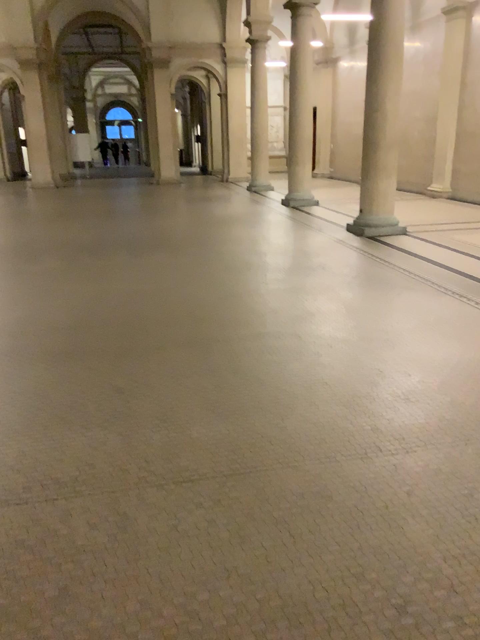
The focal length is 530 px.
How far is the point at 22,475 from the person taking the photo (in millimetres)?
2463

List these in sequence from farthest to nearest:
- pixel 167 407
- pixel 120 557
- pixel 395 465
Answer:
1. pixel 167 407
2. pixel 395 465
3. pixel 120 557

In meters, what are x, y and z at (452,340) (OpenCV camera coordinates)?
(1.61, 0.20, 4.00)

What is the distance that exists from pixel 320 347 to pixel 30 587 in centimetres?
253

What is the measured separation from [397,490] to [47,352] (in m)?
2.69

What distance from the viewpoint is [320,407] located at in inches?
119

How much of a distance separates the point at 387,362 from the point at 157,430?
1672mm

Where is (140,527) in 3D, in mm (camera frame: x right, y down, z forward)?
(-394, 854, 2113)

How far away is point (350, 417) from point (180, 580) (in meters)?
1.38

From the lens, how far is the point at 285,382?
3.36 m

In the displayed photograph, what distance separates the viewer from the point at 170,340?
411 centimetres

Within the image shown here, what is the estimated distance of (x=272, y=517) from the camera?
2.16 m

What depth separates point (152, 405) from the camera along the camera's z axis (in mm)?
3107

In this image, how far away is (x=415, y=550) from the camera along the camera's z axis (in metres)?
1.97

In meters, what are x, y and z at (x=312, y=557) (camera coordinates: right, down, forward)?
(0.27, 0.90, 1.95)

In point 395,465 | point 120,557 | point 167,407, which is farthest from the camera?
point 167,407

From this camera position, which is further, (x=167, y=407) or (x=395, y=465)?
(x=167, y=407)

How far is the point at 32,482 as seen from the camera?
2408mm

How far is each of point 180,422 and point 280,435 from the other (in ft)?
1.83

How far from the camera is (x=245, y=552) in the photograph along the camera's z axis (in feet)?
6.50

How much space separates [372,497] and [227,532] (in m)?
0.65
